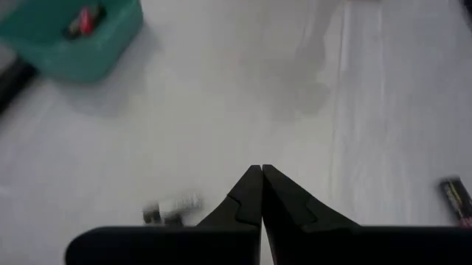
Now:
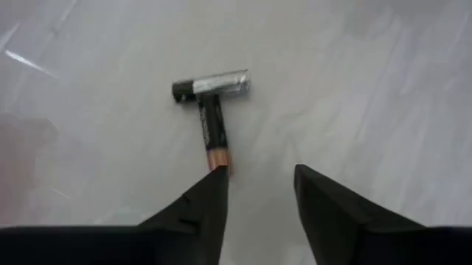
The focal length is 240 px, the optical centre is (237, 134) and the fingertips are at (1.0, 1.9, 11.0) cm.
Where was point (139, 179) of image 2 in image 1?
out of view
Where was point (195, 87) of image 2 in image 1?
[160, 211]
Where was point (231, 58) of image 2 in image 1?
[184, 182]
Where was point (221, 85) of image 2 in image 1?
[180, 206]
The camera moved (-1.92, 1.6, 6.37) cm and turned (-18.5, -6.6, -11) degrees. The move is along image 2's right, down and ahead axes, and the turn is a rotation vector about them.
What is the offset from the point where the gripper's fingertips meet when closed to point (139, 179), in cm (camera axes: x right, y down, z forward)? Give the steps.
In image 1: out of view, so can't triangulate
Depth by eye ≈ 15.8 cm
Right of the camera = (x - centre x) × depth / focal length = (139 - 237) × 15.8 / 240 = -6.5 cm
Down from the camera = (y - centre y) × depth / focal length = (179 - 134) × 15.8 / 240 = 3.0 cm
Offset = (right, down, depth) - fingertips = (-6.5, 3.0, 15.8) - (1.0, 1.9, 11.0) = (-7.5, 1.1, 4.8) cm
Between the fingers? no
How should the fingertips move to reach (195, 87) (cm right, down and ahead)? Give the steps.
In image 1: (160, 211)
Lens distortion: small
With the camera's turn undone = (160, 211) rotated by (18.5, 6.6, 11) degrees = (187, 118)
Disparity in y = 118 - 87 = 31 px
Pixels from centre = 118 - 134 = -16 px
Depth = (focal length × move down - pixels from centre × move ahead) / disparity = (240 × 1.6 - (-16) × 6.37) / 31 = (384 - (-101.92)) / 31 = 485.92 / 31 = 15.7 cm
Right of the camera = (x - centre x) × depth / focal length = (195 - 237) × 15.7 / 240 = -2.7 cm
Down from the camera = (y - centre y) × depth / focal length = (87 - 134) × 15.7 / 240 = -3.1 cm
Offset = (right, down, depth) - fingertips = (-2.7, -3.1, 15.7) - (1.0, 1.9, 11.0) = (-3.7, -5.0, 4.7) cm
Between the fingers? no
